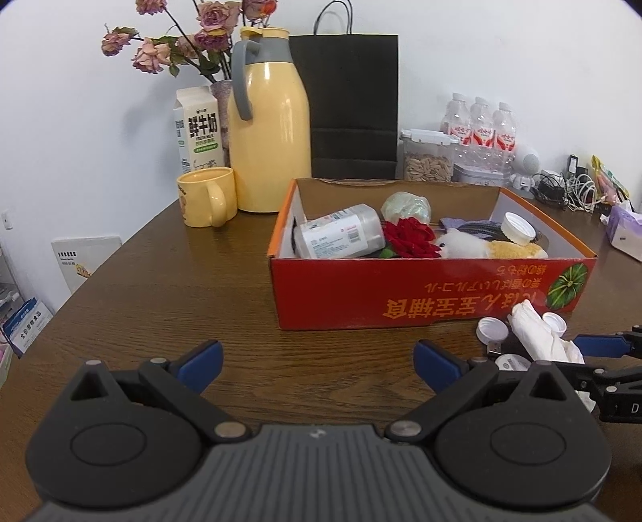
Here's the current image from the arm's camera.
**Question:** The crumpled white tissue at [538, 333] or the white lid at [517, 229], which one's closer?
**Answer:** Between the white lid at [517, 229] and the crumpled white tissue at [538, 333], the lens is nearest to the crumpled white tissue.

**Question:** Estimate depth: the red cardboard box at [421, 289].
**Answer:** The distance from the camera to the red cardboard box at [421, 289] is 0.220 m.

**Question:** Which is the more faraway one, the yellow thermos at [273, 136] or the plush toy at [481, 247]?
**Answer:** Of the yellow thermos at [273, 136] and the plush toy at [481, 247], the one farther from the camera is the yellow thermos.

**Question:** camera to the white bottle at [341, 237] distance pls
**Answer:** Seen from the camera, the white bottle at [341, 237] lies at a depth of 0.278 m.

**Question:** Is point [299, 55] more distant from the camera than 0.27 m? Yes or no?
**Answer:** yes

**Question:** Would you say point [313, 62] lies more than 0.4 m from where the camera is? Yes or no?
**Answer:** yes

**Question:** how far away is the crumpled white tissue at [538, 333] from the yellow thermos at [273, 136]
**Answer:** The real-world distance between the yellow thermos at [273, 136] and the crumpled white tissue at [538, 333] is approximately 0.418 m.

**Question:** What is the distance between the white bottle at [341, 237] and point [541, 388], measured point to point?
**Answer:** The Euclidean distance from the white bottle at [341, 237] to point [541, 388] measures 0.223 m.

